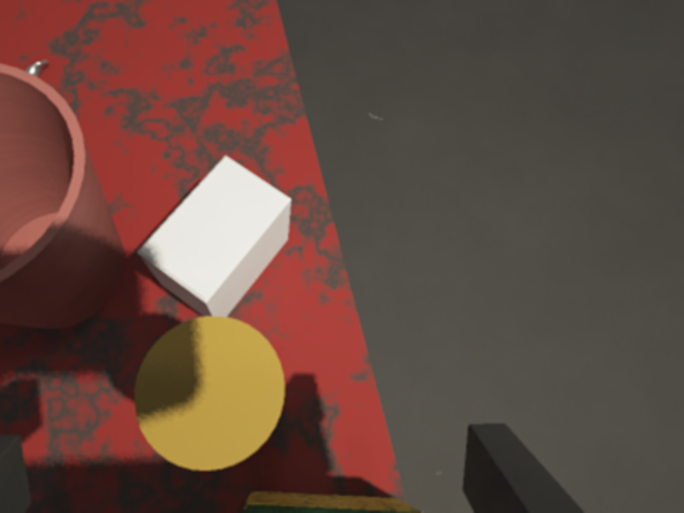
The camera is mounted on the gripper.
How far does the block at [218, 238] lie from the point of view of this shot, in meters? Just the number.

0.168

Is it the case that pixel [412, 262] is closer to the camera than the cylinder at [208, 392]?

No

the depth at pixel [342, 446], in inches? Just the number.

7.5

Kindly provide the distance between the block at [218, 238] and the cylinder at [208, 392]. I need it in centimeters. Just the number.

7.3

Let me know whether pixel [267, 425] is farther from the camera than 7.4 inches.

No

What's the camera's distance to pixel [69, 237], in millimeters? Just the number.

129

